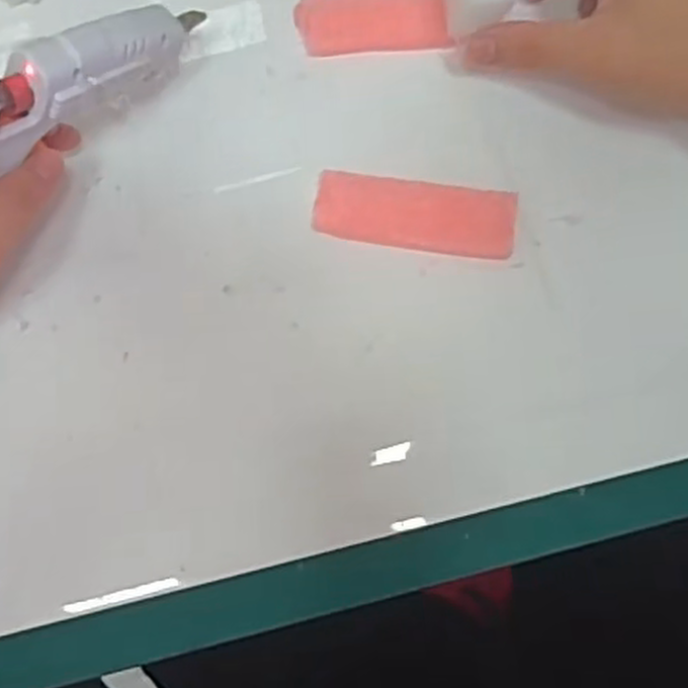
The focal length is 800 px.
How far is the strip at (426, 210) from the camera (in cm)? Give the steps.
Edge pixels: (312, 205), (516, 230)
Physical size ≈ 9.4 cm
Apparent size = √((516 - 312)² + (230 - 205)²) = 206 px
Depth = focal length × physical size / apparent size = 800 × 9.4 / 206 = 36.5 cm
